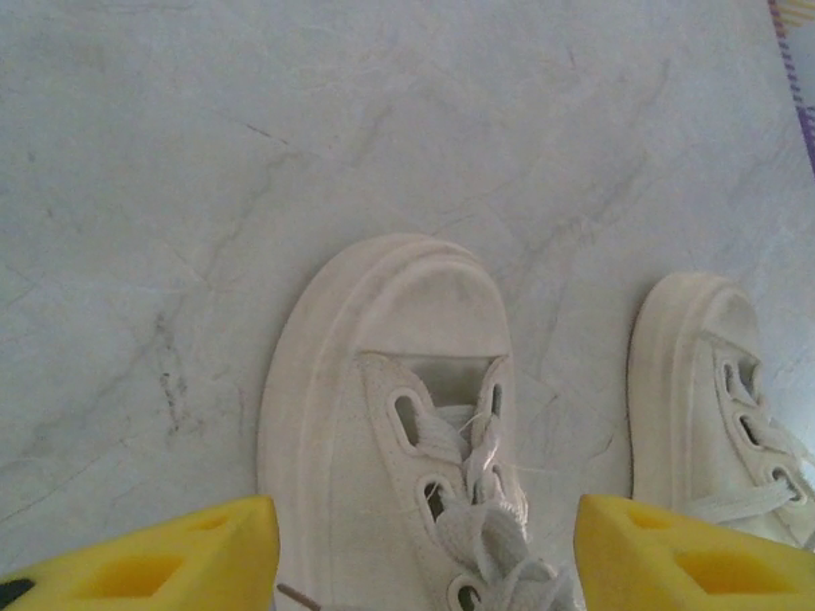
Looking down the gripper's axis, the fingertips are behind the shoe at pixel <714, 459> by 156 mm.
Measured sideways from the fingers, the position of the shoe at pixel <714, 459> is 160 mm to the right.
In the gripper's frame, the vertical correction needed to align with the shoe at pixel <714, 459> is 120 mm down.
